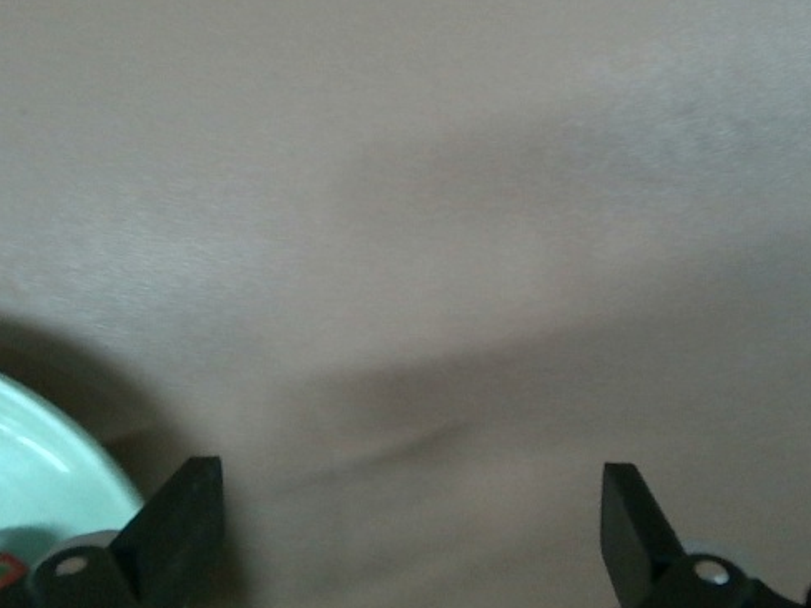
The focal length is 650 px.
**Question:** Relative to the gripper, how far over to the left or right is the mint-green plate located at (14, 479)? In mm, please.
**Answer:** Left 124 mm.

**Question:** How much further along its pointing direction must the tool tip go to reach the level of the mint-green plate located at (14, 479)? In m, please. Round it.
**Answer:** Roughly 0.03 m.

